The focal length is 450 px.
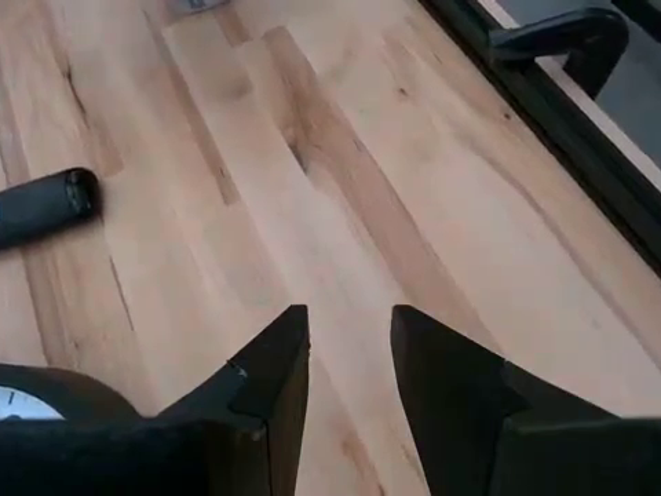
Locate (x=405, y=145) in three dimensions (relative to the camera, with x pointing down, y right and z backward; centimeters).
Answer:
(-6.8, 4.9, -29.8)

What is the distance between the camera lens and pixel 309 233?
28.1cm

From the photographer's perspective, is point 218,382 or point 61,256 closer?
point 218,382

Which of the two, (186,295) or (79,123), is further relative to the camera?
(79,123)

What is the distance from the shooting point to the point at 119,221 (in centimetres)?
29.6

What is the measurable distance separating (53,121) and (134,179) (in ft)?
0.310

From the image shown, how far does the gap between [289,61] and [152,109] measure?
0.109 m

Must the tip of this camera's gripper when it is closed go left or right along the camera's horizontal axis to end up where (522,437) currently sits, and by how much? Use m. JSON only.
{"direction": "right", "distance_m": 0.017}

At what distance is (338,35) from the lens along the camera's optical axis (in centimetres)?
34.0

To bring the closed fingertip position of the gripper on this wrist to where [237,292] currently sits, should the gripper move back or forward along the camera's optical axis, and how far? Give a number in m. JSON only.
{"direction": "forward", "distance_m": 0.161}

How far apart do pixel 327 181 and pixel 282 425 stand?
0.787 ft

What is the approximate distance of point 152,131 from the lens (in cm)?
32.2

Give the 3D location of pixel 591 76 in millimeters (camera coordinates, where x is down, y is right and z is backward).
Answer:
(-113, 172, -301)

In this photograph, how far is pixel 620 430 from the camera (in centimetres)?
4.0

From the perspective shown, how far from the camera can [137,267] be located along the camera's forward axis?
0.282 meters

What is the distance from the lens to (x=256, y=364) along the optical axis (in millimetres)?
71

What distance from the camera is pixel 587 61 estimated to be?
292 millimetres

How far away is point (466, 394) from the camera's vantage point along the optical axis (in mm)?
68

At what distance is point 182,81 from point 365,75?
0.456 feet

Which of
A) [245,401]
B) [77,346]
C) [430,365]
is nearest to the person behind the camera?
[245,401]

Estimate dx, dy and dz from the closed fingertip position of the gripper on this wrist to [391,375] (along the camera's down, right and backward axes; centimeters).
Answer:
(5.1, 2.7, -13.5)

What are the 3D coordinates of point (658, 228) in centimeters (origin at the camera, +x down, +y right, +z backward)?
(-1.1, 17.9, -24.9)

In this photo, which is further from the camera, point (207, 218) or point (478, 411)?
point (207, 218)

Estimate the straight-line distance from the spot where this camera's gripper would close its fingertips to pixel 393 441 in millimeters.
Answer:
150

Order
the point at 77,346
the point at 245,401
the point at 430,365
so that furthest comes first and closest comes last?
the point at 77,346
the point at 430,365
the point at 245,401

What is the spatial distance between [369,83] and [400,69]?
0.95 inches

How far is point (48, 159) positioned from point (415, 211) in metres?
0.268
